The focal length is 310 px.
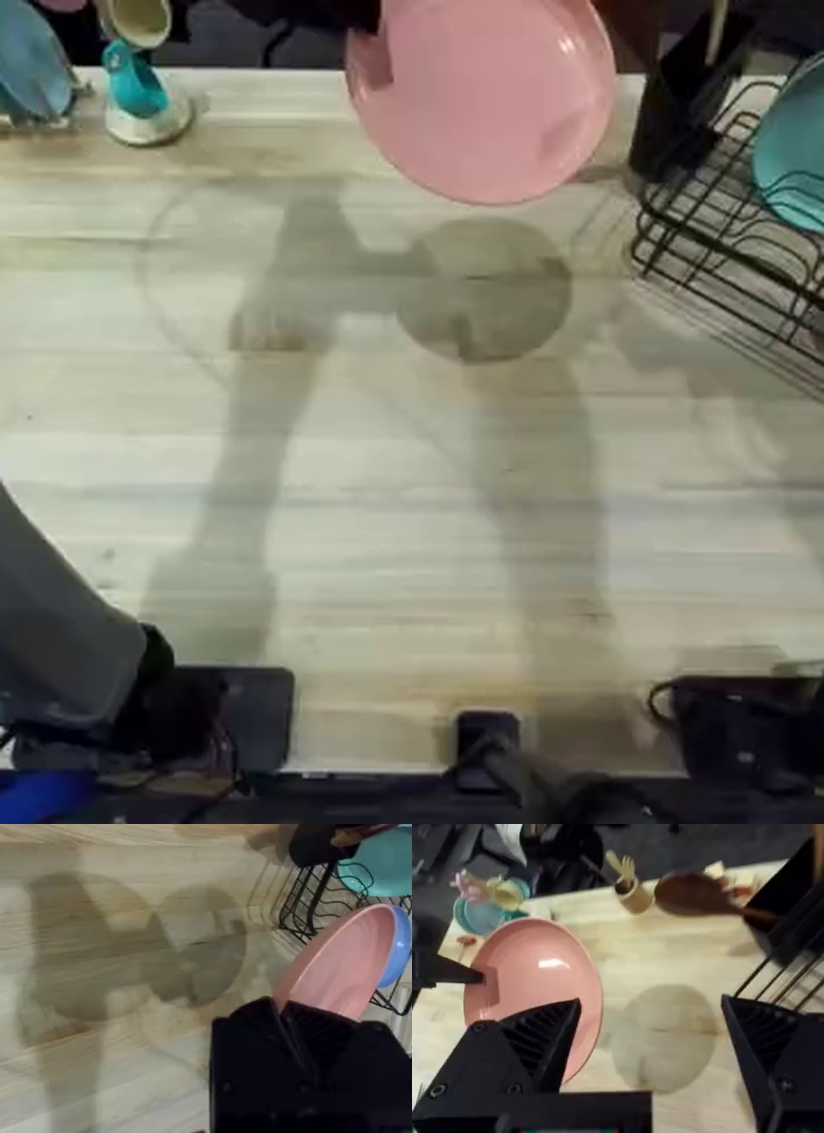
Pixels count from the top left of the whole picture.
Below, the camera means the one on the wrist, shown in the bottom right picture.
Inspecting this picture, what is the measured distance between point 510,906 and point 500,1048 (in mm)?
610

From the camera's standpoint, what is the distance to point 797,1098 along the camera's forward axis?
0.098 m

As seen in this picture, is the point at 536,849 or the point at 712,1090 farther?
the point at 536,849

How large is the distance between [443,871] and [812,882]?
13.318ft

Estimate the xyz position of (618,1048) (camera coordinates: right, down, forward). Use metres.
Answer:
(0.002, 0.122, 0.549)

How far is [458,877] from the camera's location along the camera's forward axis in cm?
65.9

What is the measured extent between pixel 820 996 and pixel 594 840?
1349 millimetres

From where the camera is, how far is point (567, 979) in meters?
0.336

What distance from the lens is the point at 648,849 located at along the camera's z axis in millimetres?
2032

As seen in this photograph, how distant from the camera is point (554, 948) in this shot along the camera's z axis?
1.110 feet

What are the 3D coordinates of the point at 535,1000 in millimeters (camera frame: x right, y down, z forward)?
(-89, 24, 351)

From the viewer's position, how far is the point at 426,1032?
88.4cm

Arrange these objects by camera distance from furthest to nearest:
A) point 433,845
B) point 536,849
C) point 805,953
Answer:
1. point 433,845
2. point 536,849
3. point 805,953

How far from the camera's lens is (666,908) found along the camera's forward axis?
0.359 m

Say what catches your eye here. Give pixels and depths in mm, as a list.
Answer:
- plate (541, 986): 349 mm

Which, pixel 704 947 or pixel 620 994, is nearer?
pixel 704 947

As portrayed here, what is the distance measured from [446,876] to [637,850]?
8.133 ft

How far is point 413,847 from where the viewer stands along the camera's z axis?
3529 millimetres
